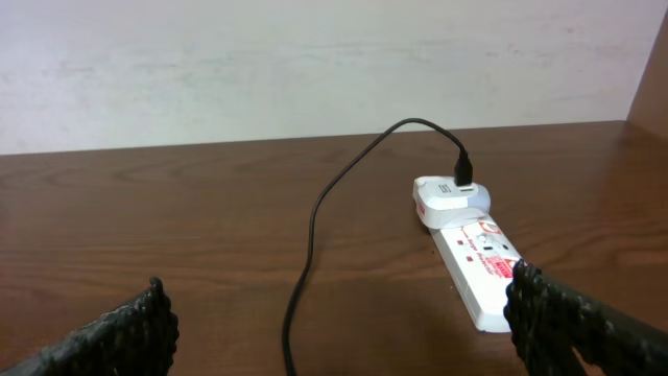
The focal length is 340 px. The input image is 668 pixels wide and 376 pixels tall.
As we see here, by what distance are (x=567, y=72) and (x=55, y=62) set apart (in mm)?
838

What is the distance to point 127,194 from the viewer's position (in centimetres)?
47.4

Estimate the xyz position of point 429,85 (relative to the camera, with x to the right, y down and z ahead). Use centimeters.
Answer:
(16.7, -17.2, 57.3)

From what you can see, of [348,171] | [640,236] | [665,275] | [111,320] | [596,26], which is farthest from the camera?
[596,26]

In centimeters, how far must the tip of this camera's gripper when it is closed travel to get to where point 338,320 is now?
20.3

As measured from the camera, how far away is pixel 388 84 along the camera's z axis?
0.568 m

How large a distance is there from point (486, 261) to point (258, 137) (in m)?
0.439

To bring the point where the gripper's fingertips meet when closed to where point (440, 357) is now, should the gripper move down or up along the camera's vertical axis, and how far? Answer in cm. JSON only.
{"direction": "down", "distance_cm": 9.2}

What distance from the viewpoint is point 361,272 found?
1.077 ft

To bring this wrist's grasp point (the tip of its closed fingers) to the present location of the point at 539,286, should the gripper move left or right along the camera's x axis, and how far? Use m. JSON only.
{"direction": "right", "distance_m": 0.050}

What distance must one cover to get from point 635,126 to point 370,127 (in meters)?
0.465

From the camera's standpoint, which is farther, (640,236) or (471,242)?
(640,236)

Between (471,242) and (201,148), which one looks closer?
(471,242)

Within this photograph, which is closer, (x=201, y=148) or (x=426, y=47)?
(x=426, y=47)

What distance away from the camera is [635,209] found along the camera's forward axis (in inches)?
15.40

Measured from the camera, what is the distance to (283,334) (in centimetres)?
27.1

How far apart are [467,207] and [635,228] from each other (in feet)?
0.655

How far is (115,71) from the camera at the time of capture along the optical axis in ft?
1.769

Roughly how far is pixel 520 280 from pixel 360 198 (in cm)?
34.9

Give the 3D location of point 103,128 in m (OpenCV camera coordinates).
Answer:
(-0.398, -0.101, 0.588)

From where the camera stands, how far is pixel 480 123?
61.3cm

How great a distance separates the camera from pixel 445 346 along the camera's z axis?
0.258 metres

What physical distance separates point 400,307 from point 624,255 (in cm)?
23.6

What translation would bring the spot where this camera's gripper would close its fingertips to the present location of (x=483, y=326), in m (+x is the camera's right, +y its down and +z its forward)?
(0.119, 0.074, 0.168)

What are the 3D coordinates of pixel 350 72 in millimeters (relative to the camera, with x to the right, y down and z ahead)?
(32, -187, 555)

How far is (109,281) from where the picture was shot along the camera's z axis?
333 millimetres

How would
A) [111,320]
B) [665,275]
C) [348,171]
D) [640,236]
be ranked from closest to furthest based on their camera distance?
[111,320], [665,275], [640,236], [348,171]
